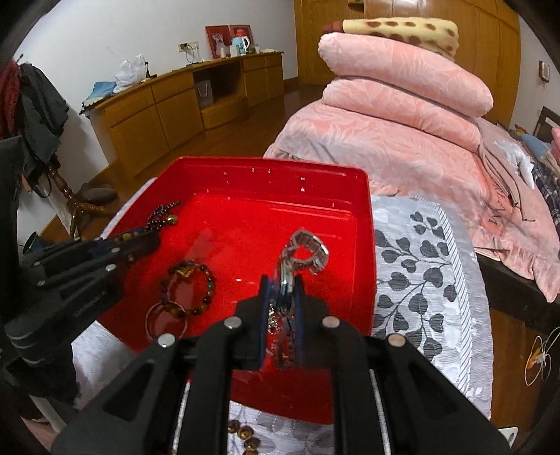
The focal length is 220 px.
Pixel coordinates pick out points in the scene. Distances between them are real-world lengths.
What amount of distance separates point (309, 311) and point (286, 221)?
0.18 metres

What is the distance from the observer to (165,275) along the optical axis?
218 mm

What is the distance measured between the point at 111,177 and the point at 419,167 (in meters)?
2.05

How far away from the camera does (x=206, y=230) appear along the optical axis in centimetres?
26.2

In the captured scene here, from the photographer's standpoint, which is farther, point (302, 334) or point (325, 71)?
point (325, 71)

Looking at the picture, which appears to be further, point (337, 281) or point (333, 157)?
point (333, 157)

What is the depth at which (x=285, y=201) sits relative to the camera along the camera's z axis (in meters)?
0.28

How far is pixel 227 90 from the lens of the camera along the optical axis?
1.83m

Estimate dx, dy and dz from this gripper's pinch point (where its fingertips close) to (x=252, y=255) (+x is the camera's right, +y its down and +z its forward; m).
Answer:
(-0.033, -0.008, 0.104)

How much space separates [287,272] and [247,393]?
11.7cm

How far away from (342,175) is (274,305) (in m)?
0.17

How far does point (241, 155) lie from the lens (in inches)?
53.99

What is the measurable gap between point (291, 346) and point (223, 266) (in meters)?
0.14

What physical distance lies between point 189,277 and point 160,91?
5.129 ft

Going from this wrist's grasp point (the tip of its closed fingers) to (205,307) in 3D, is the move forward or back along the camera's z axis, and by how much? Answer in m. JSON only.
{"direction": "forward", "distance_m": 0.061}

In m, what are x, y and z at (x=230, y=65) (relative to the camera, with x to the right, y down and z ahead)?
(-0.505, -1.619, 1.614)

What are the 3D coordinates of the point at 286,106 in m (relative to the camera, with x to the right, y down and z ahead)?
(0.055, -1.340, 2.077)

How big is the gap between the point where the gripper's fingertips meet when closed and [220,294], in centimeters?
10.0

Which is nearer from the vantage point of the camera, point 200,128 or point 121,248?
point 121,248

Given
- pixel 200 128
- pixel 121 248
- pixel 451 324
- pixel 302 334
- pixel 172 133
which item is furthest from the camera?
pixel 200 128

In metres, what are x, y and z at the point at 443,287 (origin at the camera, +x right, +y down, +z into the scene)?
(0.180, 0.064, 0.182)

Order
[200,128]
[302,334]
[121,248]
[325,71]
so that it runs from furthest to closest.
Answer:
1. [325,71]
2. [200,128]
3. [121,248]
4. [302,334]

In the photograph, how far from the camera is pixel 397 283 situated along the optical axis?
195 mm

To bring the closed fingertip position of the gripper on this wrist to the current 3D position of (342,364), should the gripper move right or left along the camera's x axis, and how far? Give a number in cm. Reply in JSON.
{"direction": "right", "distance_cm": 1.7}

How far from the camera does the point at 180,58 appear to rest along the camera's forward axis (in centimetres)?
140.8

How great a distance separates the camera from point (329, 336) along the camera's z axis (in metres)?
0.07

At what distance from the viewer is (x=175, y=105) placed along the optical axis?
1.27m
